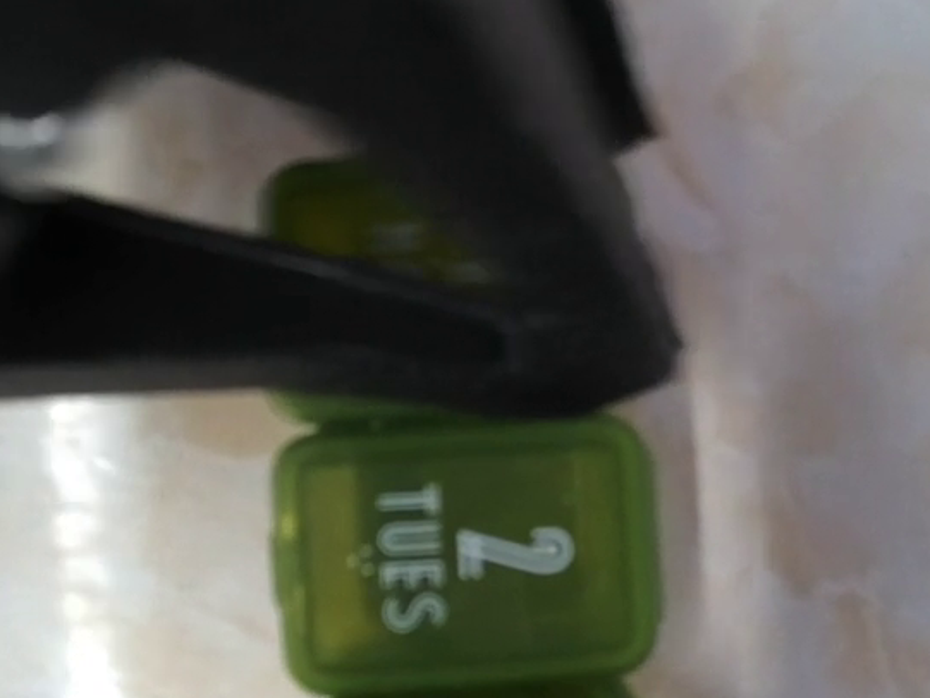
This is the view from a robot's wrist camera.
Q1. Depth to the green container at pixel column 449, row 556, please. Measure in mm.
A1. About 91 mm.

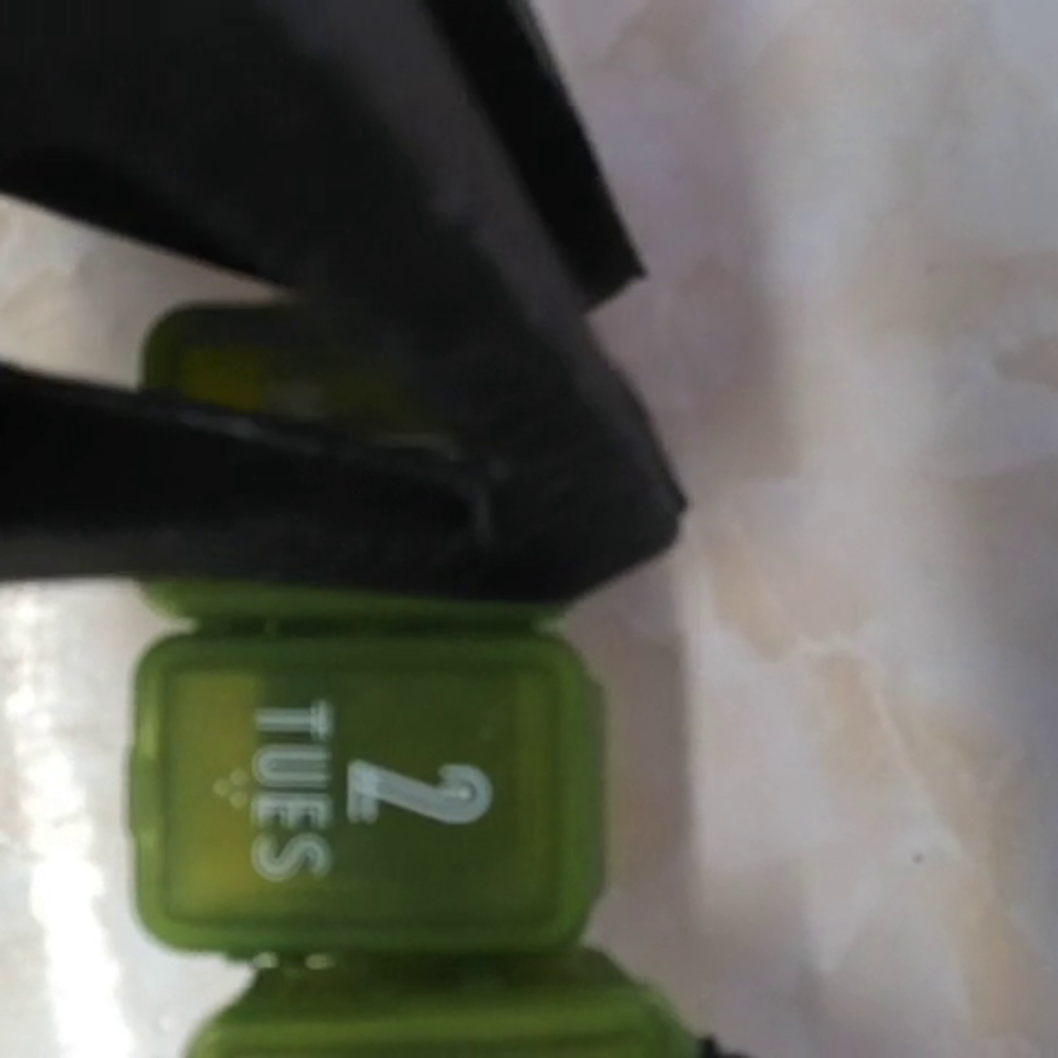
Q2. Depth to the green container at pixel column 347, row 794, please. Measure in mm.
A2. About 96 mm.

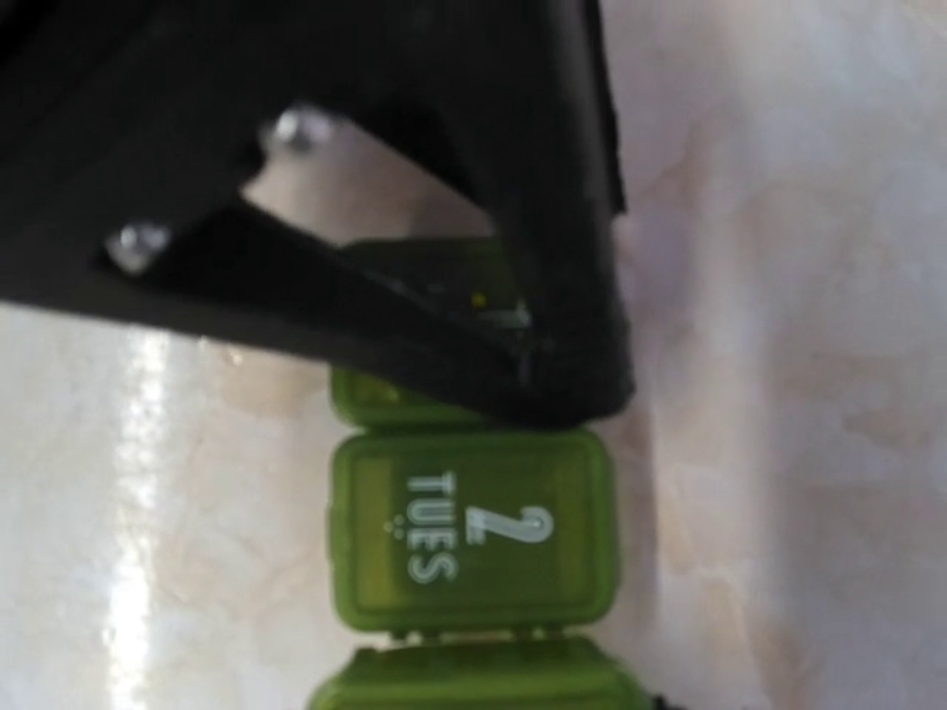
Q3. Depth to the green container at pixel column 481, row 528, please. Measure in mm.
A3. About 105 mm.

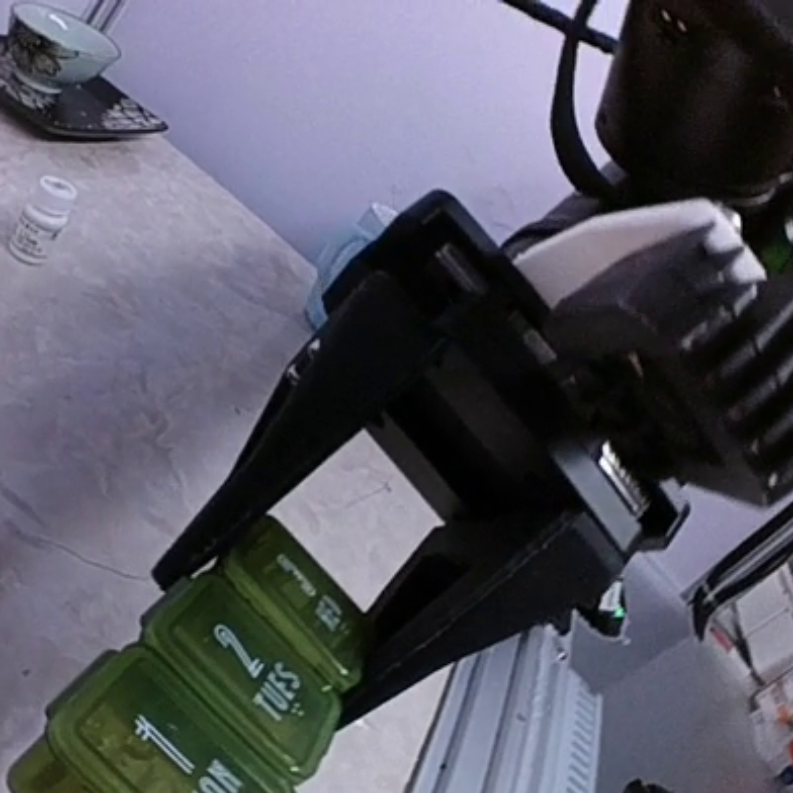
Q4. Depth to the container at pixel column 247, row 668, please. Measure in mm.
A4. About 126 mm.

